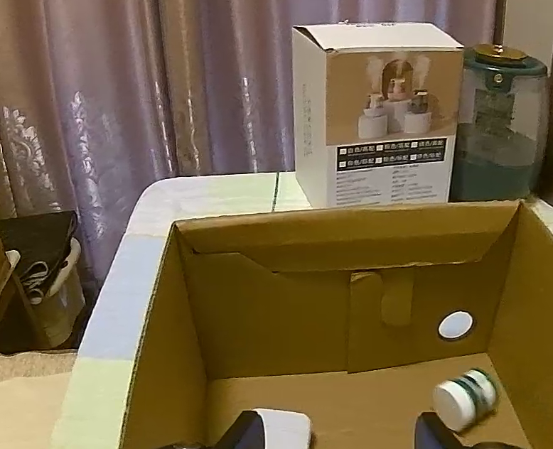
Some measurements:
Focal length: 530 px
distance camera the point at (524, 50)
Use millimetres. Digits only.
1151

From the viewpoint of this shot, is the point at (249, 326) under 140 mm away? (Y/N)
N

Distance of the point at (298, 424) relative to the point at (249, 326)? Use millimetres. Digits only.
70

Estimate the true distance between the point at (524, 50) and the point at (431, 178). Use millimetres. Digits only.
876

What's the z-distance of the point at (209, 370) from the camera? Use millimetres. Digits only.
353

Is the point at (431, 178) in front of the point at (298, 424), as seen from the camera? (Y/N)
N

Tell me whether the point at (23, 214) is closer to the camera than the point at (8, 428). (Y/N)
N

